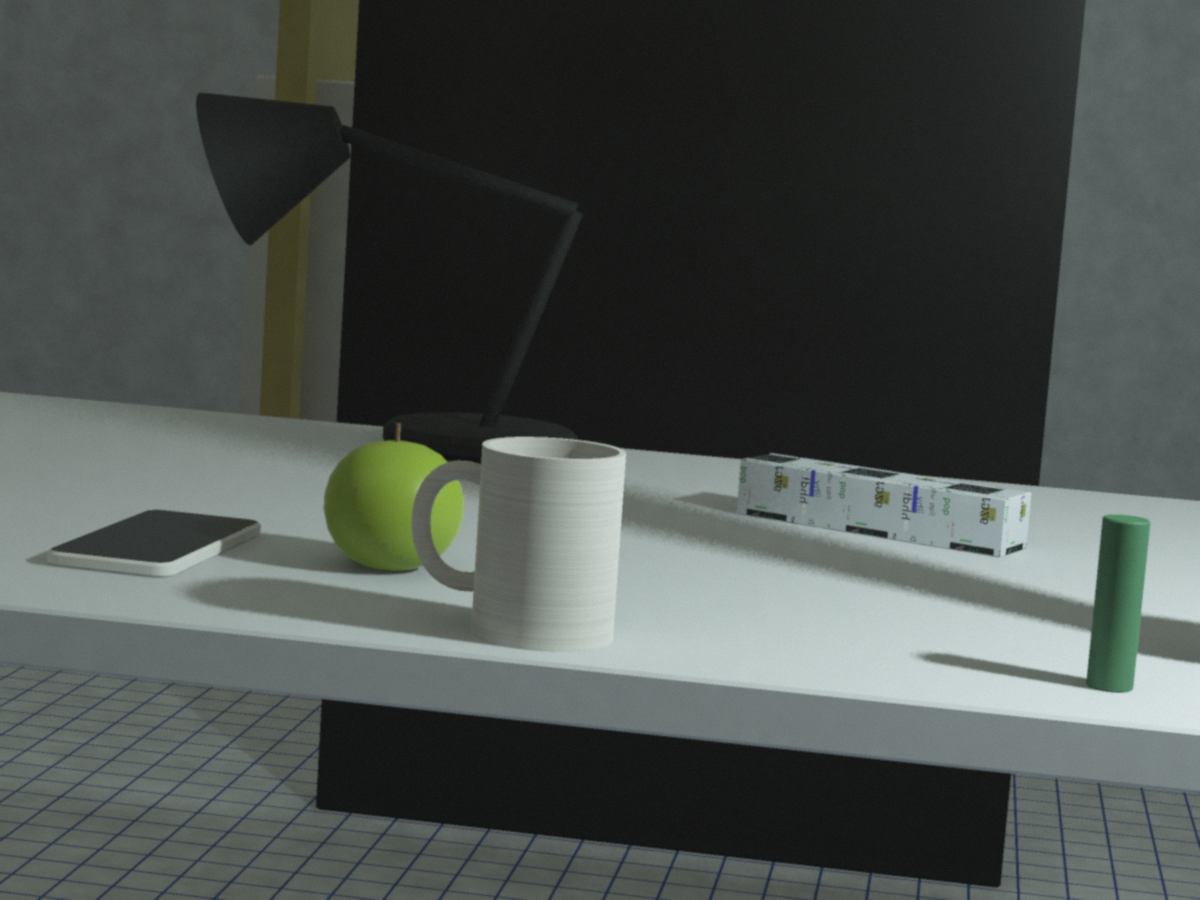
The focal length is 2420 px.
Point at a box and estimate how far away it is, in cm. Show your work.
Pixel: (885, 504)
Endpoints: (739, 483), (1027, 526)
Size in pixels = sqrt((1027 - 739)^2 + (526 - 483)^2) = 291 px
True size: about 19.2 cm
Depth = focal length * true size / size in pixels = 2420 * 19.2 / 291 = 159.7 cm
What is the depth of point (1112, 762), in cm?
111.6
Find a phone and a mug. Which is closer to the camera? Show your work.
Phone: pixel (154, 543), depth: about 133.1 cm
Mug: pixel (536, 541), depth: about 116.7 cm
Compare the depths: 116.7 < 133.1
Closer to the camera: mug
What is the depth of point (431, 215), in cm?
281.7
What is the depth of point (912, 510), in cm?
154.1
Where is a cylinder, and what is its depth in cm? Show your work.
Pixel: (1118, 603)
Endpoints: (1109, 691), (1126, 515)
Size in pixels = sqrt((1126 - 1109)^2 + (691 - 515)^2) = 177 px
True size: about 8.6 cm
Depth = focal length * true size / size in pixels = 2420 * 8.6 / 177 = 117.6 cm
